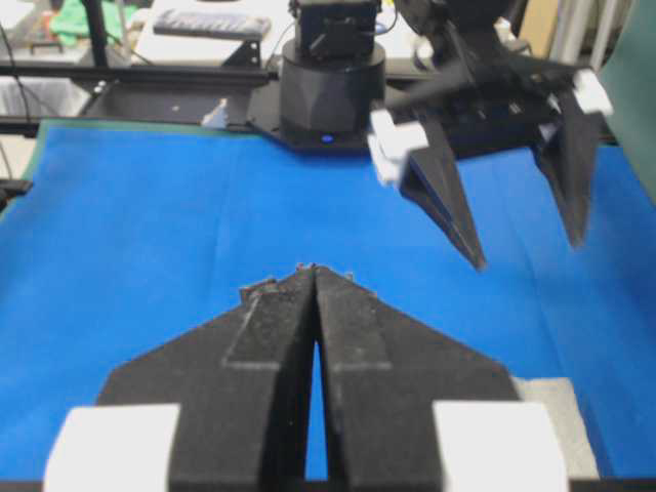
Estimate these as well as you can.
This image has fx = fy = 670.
Tell me whether the point at (372,85) is closer to the camera than the point at (592,464). Yes or no? No
Give me the range from the camera to the point at (244,258). Use a full sentence. The estimated depth of the point at (244,258) from the camera is 60.3 centimeters.
distance from camera to the point at (627,284)? Use a full sentence. The distance between the lens and the point at (627,284) is 59.8 centimeters.
How far away from the viewer does the point at (310,108) sit? Use a full sentence. From the viewpoint of this photo, the point at (310,108) is 74.6 centimeters away.
How far does the camera sit from the point at (326,76)? Use a full sentence. From the lens, the point at (326,76) is about 71.5 centimeters away.
What's the camera depth reading for the point at (189,181)? Use a full sentence. The range from the camera to the point at (189,181) is 70.2 centimeters.
